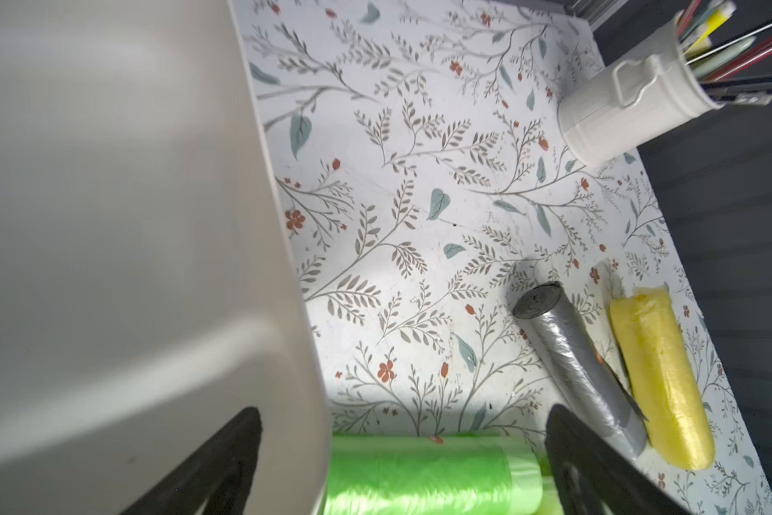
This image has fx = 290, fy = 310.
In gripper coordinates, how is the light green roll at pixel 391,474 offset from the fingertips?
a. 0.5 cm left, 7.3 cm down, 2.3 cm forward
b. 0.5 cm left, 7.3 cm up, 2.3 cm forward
a. 0.5 cm left, 7.3 cm down, 2.3 cm forward
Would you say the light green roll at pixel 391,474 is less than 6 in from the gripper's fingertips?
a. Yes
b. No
a. Yes
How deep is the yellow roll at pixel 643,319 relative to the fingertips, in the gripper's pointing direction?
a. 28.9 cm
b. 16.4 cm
b. 16.4 cm
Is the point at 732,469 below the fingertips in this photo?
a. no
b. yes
b. yes
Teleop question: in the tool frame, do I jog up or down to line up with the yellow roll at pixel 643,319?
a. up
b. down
b. down
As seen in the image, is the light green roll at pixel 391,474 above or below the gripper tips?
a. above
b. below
b. below
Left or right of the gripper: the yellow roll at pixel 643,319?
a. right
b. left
a. right
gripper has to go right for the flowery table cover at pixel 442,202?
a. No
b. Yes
b. Yes
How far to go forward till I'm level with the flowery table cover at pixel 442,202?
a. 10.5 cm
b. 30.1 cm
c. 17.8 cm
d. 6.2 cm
c. 17.8 cm
